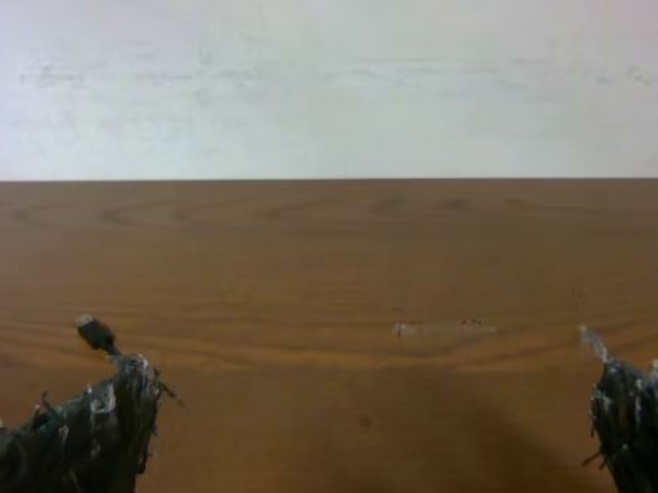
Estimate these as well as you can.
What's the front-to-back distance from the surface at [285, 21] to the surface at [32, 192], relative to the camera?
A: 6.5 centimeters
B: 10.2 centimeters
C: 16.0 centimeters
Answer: B: 10.2 centimeters
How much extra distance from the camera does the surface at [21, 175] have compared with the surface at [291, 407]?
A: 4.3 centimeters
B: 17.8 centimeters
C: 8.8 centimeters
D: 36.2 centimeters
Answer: D: 36.2 centimeters
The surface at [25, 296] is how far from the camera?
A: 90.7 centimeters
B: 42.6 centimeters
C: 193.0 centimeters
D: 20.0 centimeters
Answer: B: 42.6 centimeters
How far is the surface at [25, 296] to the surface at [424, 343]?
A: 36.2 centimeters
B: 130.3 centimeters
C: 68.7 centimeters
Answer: A: 36.2 centimeters
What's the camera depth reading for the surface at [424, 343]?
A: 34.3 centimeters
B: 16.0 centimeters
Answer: A: 34.3 centimeters
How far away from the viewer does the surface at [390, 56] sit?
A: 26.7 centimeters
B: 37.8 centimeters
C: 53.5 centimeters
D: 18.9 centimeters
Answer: C: 53.5 centimeters
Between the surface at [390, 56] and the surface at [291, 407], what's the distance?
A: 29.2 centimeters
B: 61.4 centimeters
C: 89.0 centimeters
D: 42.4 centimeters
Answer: D: 42.4 centimeters
